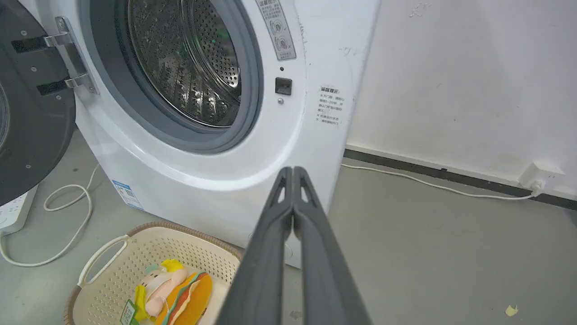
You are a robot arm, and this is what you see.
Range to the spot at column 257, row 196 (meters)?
about 0.425m
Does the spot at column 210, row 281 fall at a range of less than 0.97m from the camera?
yes
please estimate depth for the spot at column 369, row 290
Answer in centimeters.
about 54.3cm
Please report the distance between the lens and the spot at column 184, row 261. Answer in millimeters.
about 553mm
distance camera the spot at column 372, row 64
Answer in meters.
about 0.697m
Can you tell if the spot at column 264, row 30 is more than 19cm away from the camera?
yes
